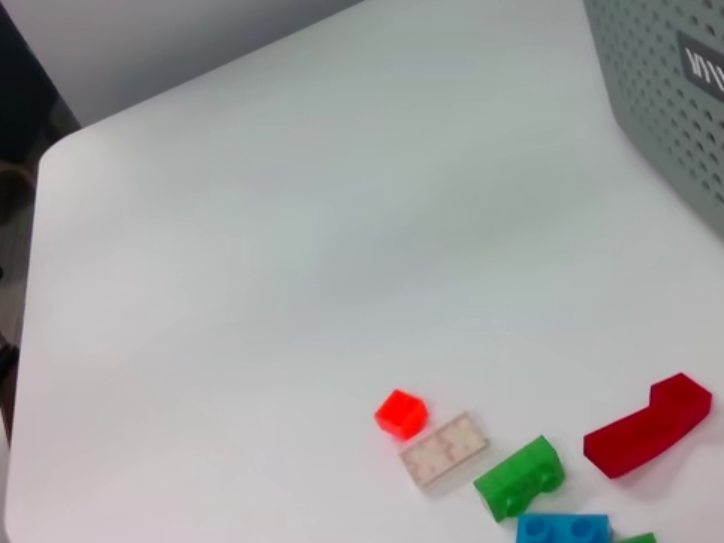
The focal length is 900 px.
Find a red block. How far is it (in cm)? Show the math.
Position in the image: (630, 442)
Endpoints: (597, 464), (700, 387)
Span in the image = sqrt((700 - 597)^2 + (464 - 387)^2) = 129 px
True span: about 4.8 cm
Distance from the camera = focal length * true span / span in the image = 900 * 4.8 / 129 = 33.5 cm
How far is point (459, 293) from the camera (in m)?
0.429
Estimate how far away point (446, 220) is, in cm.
47.5
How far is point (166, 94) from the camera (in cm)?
72.3
